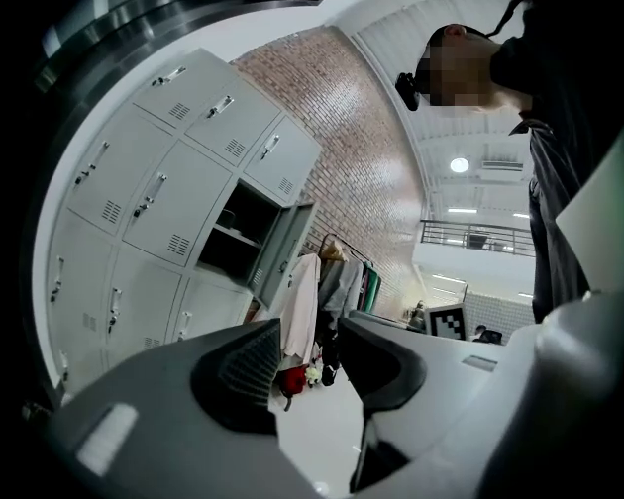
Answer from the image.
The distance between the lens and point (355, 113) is 162 centimeters.
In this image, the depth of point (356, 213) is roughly 185 centimeters.
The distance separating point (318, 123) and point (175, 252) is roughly 165 centimeters.
